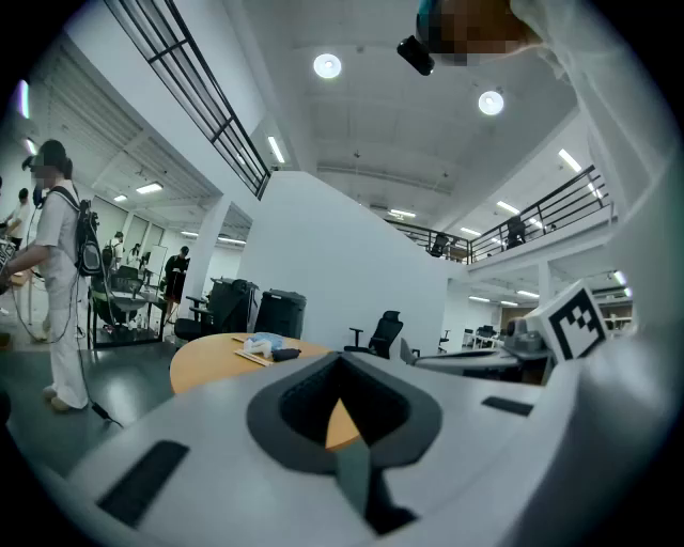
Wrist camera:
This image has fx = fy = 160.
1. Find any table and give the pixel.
210,360
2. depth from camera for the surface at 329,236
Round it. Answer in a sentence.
That's 2.8 m.
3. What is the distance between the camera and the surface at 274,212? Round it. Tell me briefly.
Roughly 2.9 m.
